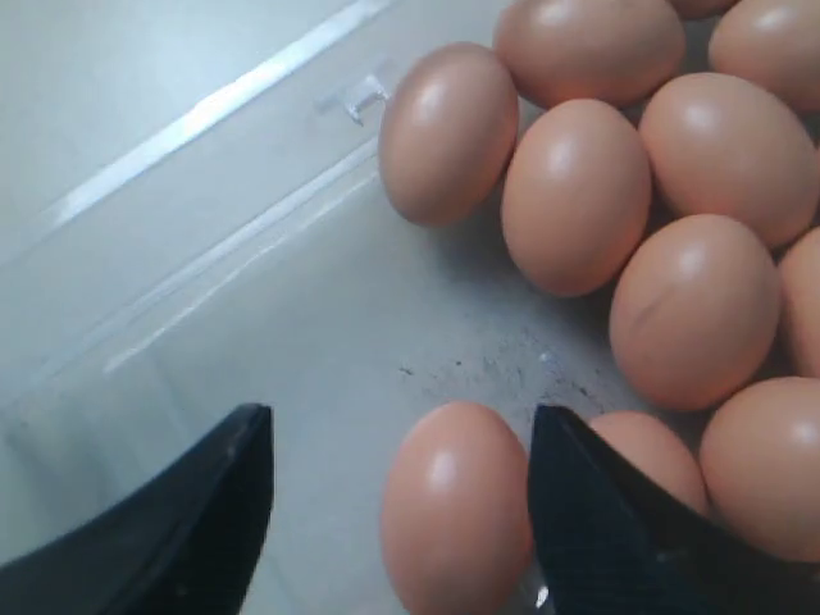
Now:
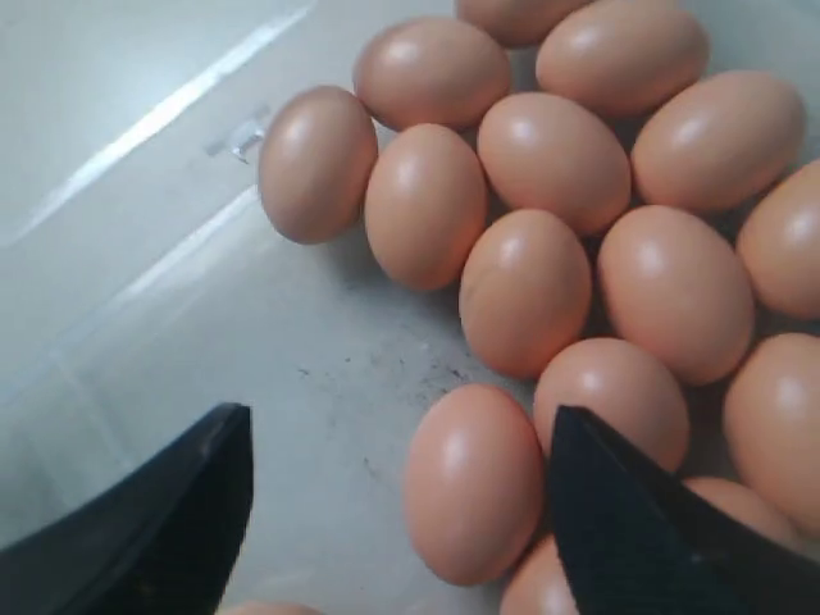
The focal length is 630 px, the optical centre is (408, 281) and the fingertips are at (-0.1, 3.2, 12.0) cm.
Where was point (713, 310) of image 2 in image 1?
out of view
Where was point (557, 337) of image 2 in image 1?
[741, 371]
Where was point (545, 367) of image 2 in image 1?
[720, 405]
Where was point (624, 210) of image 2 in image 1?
[812, 224]
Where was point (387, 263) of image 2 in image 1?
[525, 259]
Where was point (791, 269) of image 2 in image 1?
out of view
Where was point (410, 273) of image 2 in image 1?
[553, 274]
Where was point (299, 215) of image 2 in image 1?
[425, 192]
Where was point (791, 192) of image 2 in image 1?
out of view
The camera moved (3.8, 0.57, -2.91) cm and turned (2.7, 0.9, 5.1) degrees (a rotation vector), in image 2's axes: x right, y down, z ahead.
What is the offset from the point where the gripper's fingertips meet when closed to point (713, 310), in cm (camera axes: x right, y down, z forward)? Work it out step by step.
In image 1: out of view, so can't triangulate
Depth ≈ 18.1 cm
Right of the camera = (x - centre x) · depth / focal length = (713 - 408) · 18.1 / 630 = 8.8 cm
Down from the camera = (y - centre y) · depth / focal length = (310 - 281) · 18.1 / 630 = 0.8 cm
From the fingertips = (right, down, depth) - fingertips = (8.8, 0.8, 18.1) - (-0.1, 3.2, 12.0) = (8.9, -2.4, 6.1) cm
Would the fingertips close on that exact spot? no
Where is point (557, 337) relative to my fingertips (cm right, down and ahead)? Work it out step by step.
In image 1: (741, 371)
Lens distortion: small
With the camera's turn undone = (741, 371) rotated by (-2.7, -0.9, -5.1) degrees = (739, 371)
Shift in x = 739 - 557 = 182 px
Pixels from centre = 739 - 408 = 331 px
Depth = (focal length · move right - pixels from centre · move ahead) / shift = (630 · 3.8 - 331 · (-2.91)) / 182 = (2394 - (-963.21)) / 182 = 3357.21 / 182 = 18.4 cm
Right of the camera = (x - centre x) · depth / focal length = (557 - 408) · 18.4 / 630 = 4.4 cm
Down from the camera = (y - centre y) · depth / focal length = (337 - 281) · 18.4 / 630 = 1.6 cm
From the fingertips = (right, down, depth) - fingertips = (4.4, 1.6, 18.4) - (-0.1, 3.2, 12.0) = (4.5, -1.6, 6.4) cm
Would the fingertips close on that exact spot? no
